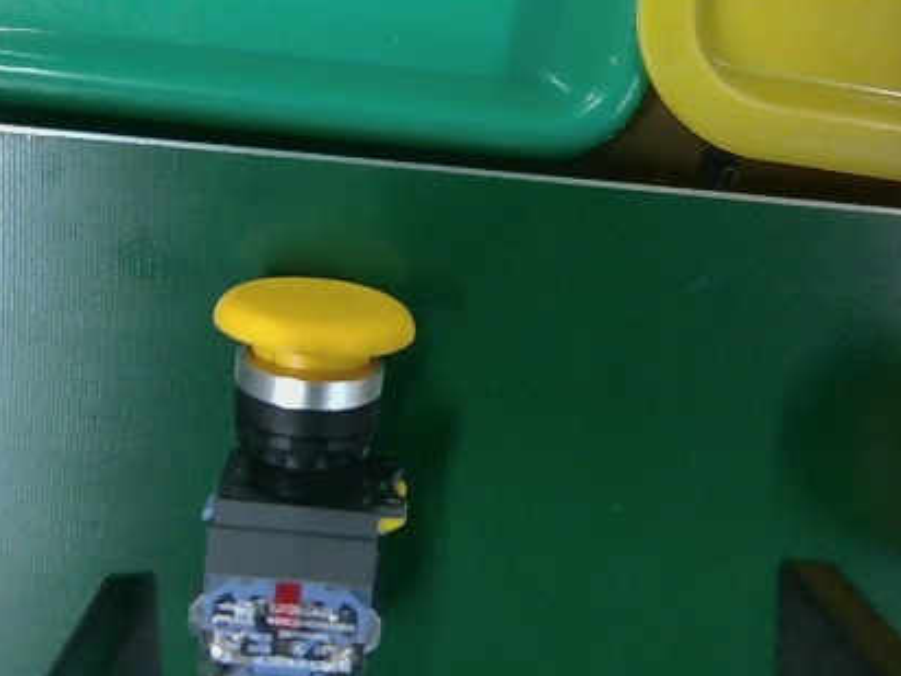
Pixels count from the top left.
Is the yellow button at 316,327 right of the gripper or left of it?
Left.

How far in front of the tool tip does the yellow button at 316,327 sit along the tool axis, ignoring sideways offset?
3.9 centimetres.

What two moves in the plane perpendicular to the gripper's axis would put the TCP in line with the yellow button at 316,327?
Left by 2.5 centimetres, up by 3.4 centimetres.

